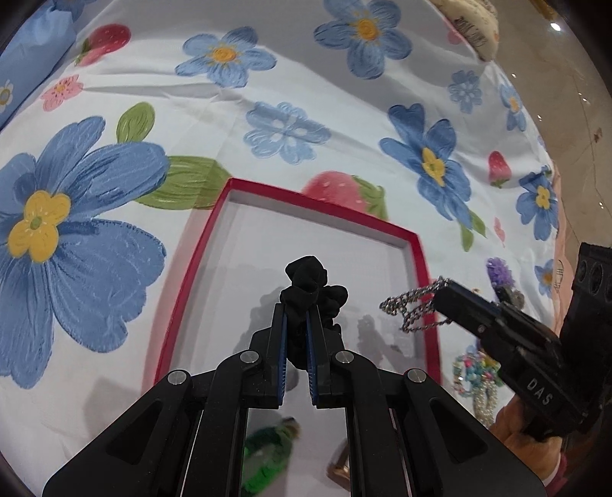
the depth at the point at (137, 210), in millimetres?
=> 164
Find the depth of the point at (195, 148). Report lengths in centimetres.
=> 22.0
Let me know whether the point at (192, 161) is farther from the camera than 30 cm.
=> No.
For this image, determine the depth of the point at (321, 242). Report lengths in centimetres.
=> 22.8
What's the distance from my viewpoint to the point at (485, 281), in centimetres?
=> 31.4
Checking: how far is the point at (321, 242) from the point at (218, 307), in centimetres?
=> 11.5
